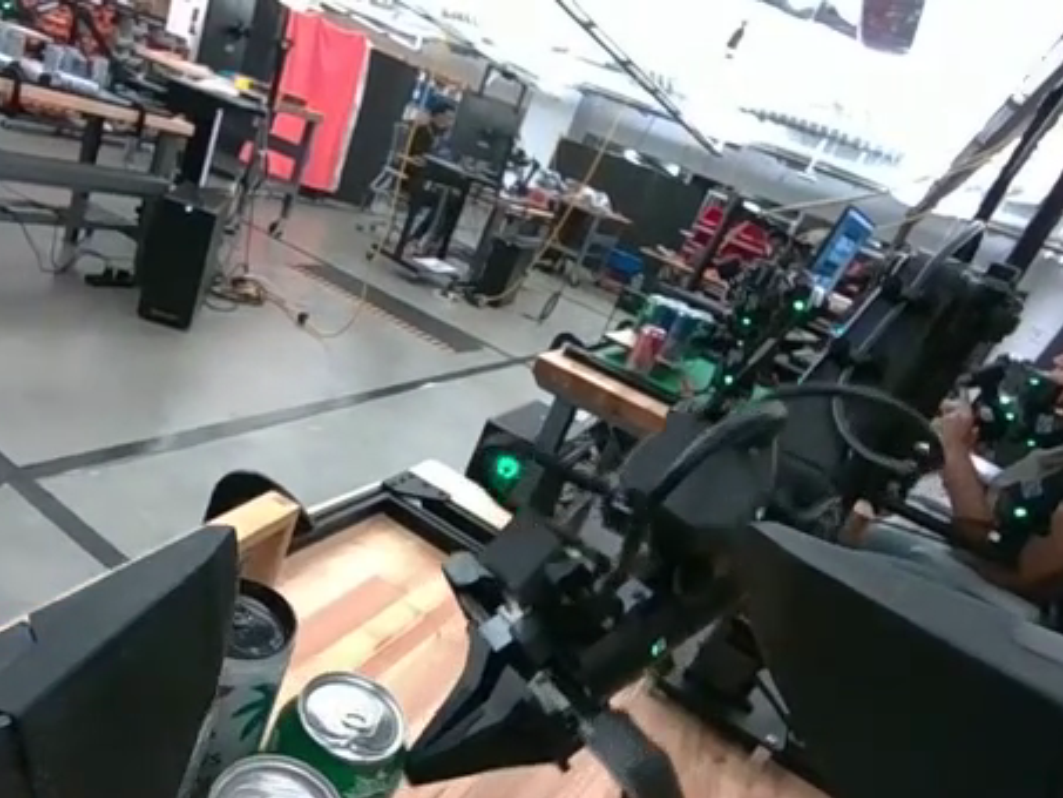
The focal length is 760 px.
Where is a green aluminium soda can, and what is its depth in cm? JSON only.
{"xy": [341, 726], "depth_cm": 34.4}
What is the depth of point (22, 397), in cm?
248.1
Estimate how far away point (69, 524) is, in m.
1.97
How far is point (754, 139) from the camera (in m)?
4.72
